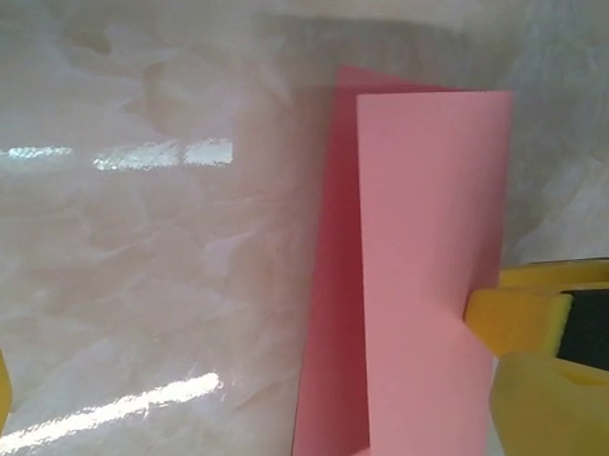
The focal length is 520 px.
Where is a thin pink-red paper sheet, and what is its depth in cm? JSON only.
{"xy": [396, 375], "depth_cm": 17.8}
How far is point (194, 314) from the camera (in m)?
0.182
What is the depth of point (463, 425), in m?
0.201
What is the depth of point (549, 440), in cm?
7.7
